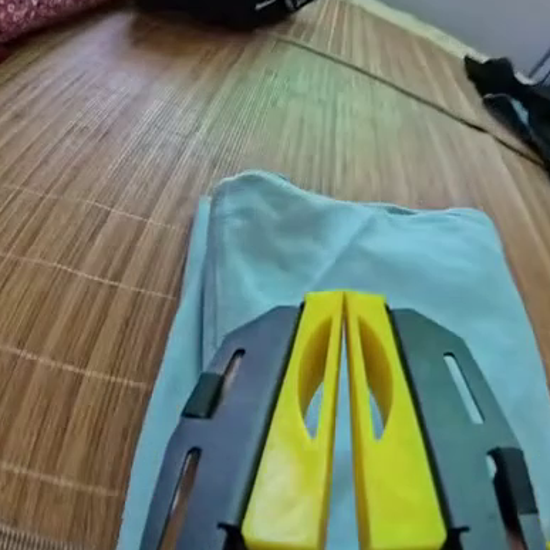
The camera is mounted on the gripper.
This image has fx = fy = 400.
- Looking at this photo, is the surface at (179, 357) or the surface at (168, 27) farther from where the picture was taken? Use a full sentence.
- Measured from the camera, the farther of the surface at (179, 357) and the surface at (168, 27) is the surface at (168, 27).
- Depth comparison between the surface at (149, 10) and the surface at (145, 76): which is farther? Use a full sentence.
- Comparing how far the surface at (149, 10) and the surface at (145, 76) are from the camera, the farther is the surface at (149, 10).
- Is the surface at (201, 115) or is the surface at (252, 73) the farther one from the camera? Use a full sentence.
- Between the surface at (201, 115) and the surface at (252, 73), the more distant from the lens is the surface at (252, 73).
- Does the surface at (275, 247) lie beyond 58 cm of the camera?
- nope
